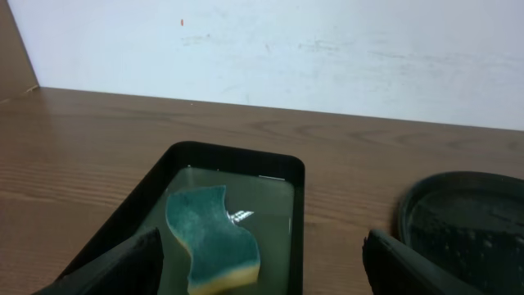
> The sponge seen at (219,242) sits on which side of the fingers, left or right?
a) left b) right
a)
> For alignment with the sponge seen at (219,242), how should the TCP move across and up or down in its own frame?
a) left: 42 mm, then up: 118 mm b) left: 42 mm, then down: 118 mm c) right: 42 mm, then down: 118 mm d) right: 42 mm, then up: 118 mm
b)
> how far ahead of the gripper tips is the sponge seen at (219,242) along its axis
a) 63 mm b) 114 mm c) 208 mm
b)
